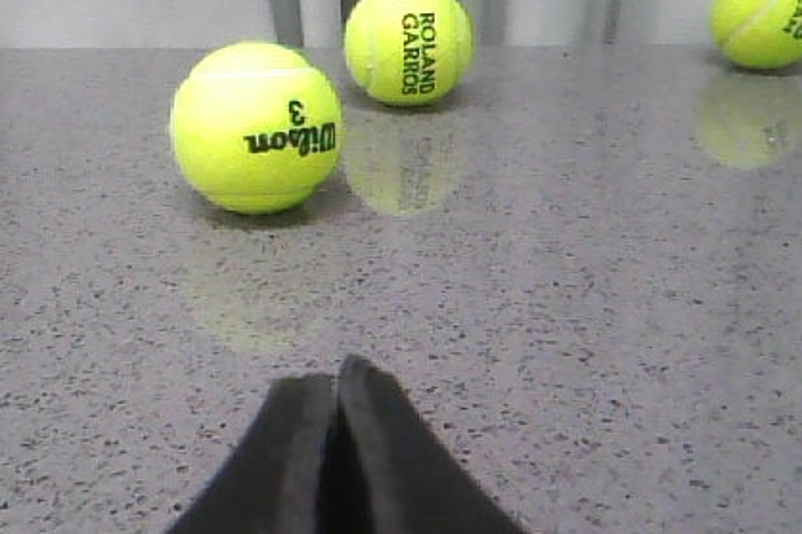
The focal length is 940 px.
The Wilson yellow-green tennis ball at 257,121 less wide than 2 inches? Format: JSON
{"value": false}
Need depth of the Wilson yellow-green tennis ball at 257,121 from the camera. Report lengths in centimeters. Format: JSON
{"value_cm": 34.6}
